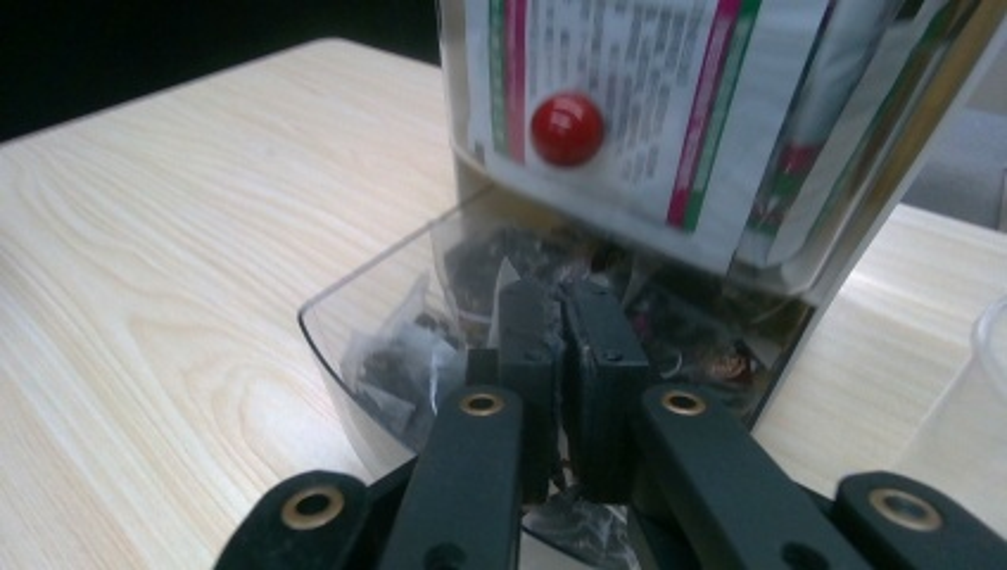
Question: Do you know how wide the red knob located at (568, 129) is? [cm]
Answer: 1.6 centimeters

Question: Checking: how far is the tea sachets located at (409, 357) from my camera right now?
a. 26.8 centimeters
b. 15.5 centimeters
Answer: b

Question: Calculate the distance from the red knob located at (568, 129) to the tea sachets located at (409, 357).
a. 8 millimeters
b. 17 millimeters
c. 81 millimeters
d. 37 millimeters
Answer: c

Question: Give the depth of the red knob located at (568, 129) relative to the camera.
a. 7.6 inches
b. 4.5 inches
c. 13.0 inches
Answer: b

